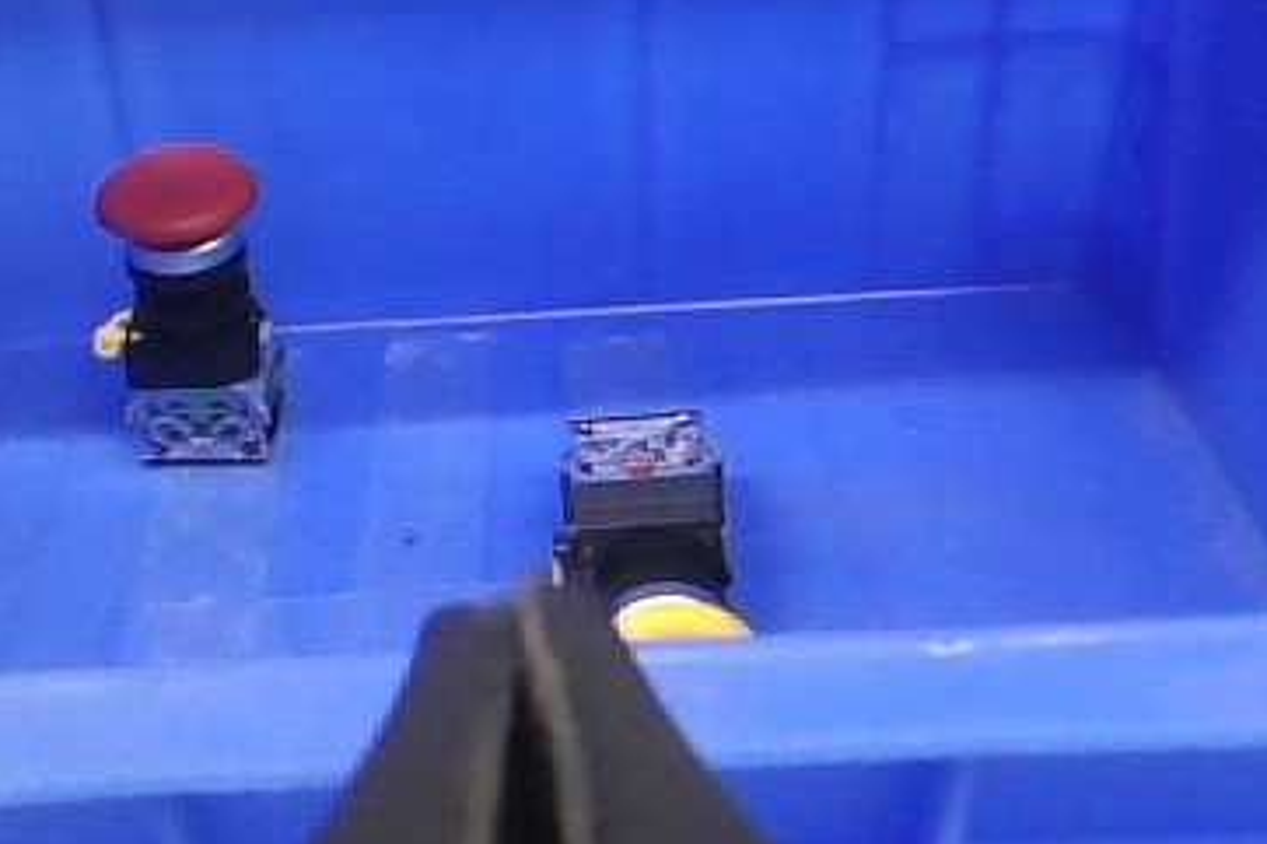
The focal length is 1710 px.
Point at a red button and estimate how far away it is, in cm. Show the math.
Position in the image: (173, 197)
Edges: (100, 223), (252, 172)
Size in the image = sqrt((252 - 100)^2 + (223 - 172)^2) = 160 px
Actual size: about 3.7 cm
Depth = focal length * actual size / size in the image = 1710 * 3.7 / 160 = 39.5 cm
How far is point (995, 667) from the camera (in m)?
0.147
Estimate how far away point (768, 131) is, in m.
0.434
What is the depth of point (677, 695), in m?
0.148
